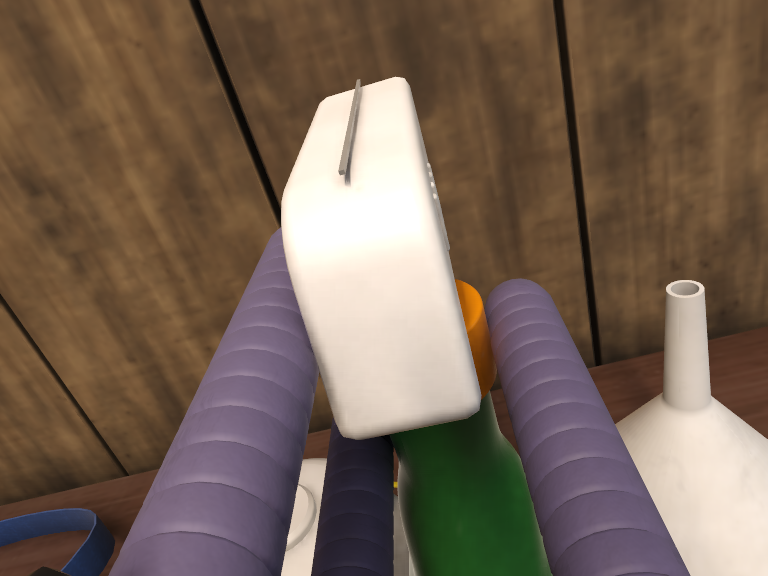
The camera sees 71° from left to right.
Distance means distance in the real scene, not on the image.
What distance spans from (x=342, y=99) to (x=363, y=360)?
7.4 centimetres

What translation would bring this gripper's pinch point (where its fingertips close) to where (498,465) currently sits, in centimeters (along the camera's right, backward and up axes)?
(2.5, 0.9, -3.5)

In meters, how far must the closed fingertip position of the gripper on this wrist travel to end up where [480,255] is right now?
0.189

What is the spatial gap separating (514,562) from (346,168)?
0.105 m

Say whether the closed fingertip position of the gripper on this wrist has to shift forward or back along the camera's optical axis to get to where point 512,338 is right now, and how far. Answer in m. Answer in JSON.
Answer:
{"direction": "back", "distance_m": 0.031}

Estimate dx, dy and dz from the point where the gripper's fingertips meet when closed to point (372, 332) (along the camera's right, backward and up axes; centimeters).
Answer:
(-0.5, 6.0, 0.1)

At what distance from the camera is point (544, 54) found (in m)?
0.269

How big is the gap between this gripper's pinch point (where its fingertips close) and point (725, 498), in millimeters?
160

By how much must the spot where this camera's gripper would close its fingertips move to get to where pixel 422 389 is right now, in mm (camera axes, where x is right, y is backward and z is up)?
(3, 58, -7)

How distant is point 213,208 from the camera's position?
301mm

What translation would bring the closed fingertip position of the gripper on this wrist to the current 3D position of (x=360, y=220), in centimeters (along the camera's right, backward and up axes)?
(-0.6, 6.2, 1.8)

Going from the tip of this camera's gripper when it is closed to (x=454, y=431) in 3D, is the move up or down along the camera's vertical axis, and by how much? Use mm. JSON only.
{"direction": "down", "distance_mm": 24}

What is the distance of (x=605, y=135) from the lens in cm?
28.8

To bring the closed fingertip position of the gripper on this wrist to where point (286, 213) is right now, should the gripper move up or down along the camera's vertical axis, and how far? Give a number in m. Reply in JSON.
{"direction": "up", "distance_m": 0.019}

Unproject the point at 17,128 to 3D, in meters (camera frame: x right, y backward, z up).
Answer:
(-0.189, -0.278, 0.082)

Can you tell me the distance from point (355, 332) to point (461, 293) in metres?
0.046

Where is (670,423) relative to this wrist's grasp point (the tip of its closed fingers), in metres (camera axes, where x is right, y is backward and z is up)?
(0.111, -0.074, -0.046)

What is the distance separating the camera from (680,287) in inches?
7.81

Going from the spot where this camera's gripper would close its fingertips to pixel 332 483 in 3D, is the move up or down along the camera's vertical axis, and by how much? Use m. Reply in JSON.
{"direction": "down", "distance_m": 0.036}

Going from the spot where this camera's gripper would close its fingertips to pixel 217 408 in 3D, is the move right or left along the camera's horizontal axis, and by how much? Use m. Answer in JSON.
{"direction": "left", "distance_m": 0.024}
